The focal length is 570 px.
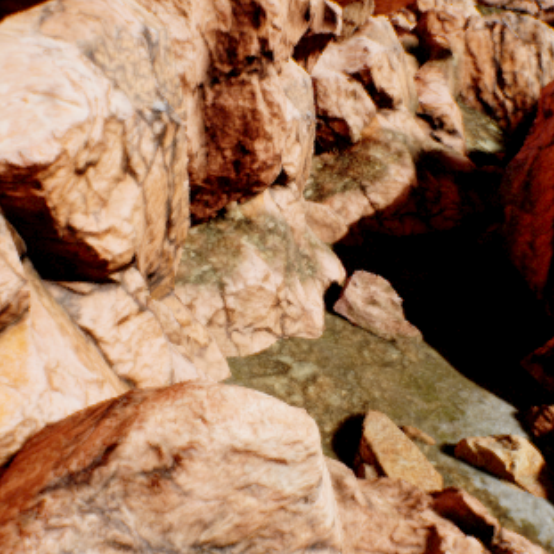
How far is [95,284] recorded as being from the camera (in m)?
11.1

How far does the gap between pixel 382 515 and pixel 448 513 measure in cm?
173

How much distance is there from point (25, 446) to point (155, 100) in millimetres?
7014

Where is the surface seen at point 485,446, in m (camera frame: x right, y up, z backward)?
(5.83, -4.71, -15.77)

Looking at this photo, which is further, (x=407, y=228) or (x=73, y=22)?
(x=407, y=228)

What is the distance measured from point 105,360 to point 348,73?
2495cm

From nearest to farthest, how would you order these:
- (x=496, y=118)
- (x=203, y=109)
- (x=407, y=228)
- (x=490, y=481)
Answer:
(x=490, y=481), (x=203, y=109), (x=407, y=228), (x=496, y=118)

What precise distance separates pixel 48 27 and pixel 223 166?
24.7 feet

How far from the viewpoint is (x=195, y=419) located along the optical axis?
7196mm

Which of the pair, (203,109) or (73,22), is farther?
(203,109)

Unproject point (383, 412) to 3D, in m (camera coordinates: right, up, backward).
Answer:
(3.28, -4.12, -17.30)

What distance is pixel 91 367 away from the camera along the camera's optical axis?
33.1 feet

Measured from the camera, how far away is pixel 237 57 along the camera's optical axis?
17.0 m

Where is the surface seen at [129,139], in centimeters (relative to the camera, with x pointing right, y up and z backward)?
(-278, 259, -1082)

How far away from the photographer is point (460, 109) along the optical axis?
42.3 m

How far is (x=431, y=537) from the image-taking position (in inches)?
468

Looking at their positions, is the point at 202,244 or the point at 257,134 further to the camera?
the point at 202,244

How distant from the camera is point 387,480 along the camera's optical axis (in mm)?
13211

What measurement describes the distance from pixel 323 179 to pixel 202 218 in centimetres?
1208

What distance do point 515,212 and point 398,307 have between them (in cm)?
998

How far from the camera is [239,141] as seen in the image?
1752 cm

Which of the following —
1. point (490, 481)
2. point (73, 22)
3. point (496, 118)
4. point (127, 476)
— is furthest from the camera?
point (496, 118)

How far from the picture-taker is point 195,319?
17.2 m
